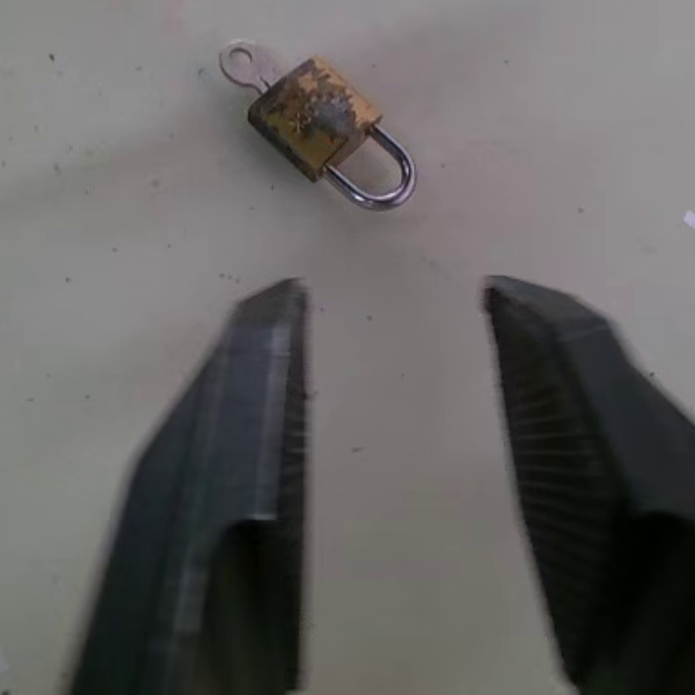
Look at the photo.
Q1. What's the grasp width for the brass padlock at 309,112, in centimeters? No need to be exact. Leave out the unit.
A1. 2

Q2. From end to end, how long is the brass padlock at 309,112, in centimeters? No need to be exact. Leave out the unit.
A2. 6

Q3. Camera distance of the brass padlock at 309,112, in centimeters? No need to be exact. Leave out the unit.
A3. 16

